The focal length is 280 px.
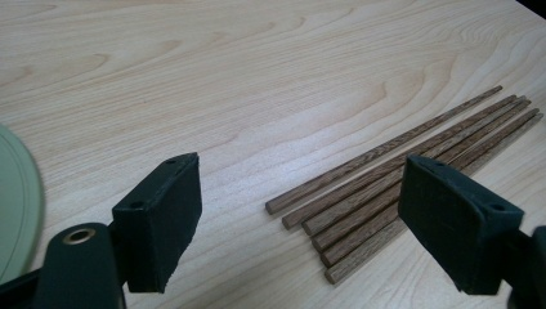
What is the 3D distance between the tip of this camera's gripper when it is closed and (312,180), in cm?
5.0

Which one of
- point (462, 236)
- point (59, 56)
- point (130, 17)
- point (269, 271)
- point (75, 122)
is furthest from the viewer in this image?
point (130, 17)

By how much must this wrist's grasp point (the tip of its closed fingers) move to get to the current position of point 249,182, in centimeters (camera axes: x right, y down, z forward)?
(-2.3, 0.8, 4.2)

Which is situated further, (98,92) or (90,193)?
(98,92)

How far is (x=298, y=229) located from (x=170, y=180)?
0.087 m

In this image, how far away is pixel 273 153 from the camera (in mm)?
169

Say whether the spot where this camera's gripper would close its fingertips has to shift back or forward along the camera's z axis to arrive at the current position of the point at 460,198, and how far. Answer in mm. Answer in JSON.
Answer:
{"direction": "back", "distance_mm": 45}

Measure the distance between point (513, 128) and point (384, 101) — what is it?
4.28 inches

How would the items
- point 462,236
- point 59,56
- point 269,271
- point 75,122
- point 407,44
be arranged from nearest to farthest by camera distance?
point 462,236 < point 269,271 < point 75,122 < point 59,56 < point 407,44

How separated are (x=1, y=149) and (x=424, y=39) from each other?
339mm

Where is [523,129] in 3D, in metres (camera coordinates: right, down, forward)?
(0.203, -0.021, 0.225)

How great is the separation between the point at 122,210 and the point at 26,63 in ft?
0.563

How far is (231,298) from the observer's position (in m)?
0.123

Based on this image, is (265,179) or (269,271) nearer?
(269,271)

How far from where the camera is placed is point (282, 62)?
217 mm

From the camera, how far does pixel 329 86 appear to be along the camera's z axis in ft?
0.695

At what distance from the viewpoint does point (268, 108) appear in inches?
7.41

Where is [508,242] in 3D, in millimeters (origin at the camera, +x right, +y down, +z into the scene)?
(53, 20, 63)

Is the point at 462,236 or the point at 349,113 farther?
the point at 349,113

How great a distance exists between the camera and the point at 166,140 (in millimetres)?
160

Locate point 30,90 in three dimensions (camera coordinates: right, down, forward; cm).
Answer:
(-14.0, -3.7, 16.0)

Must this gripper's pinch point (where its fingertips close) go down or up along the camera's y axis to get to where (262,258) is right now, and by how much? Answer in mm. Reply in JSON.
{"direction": "down", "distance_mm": 42}

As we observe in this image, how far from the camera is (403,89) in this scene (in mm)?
228

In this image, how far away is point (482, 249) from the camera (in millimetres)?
63

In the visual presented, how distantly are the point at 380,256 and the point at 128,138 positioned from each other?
0.498ft

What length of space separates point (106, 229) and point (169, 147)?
9.8cm

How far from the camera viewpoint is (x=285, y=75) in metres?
0.210
